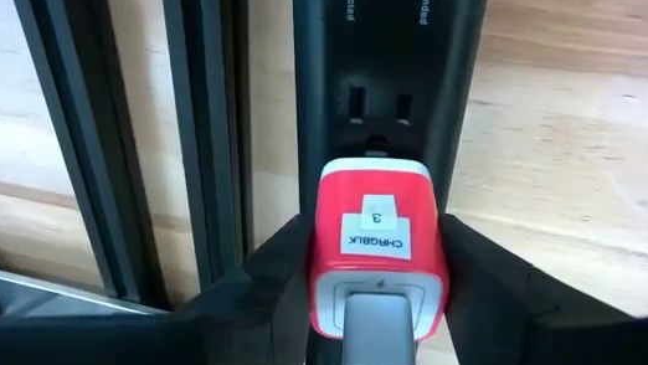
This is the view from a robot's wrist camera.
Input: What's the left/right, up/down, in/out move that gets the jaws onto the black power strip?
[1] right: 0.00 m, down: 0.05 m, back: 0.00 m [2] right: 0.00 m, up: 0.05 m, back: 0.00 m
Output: 2
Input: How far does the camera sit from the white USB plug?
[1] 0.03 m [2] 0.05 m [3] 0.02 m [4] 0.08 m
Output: 4
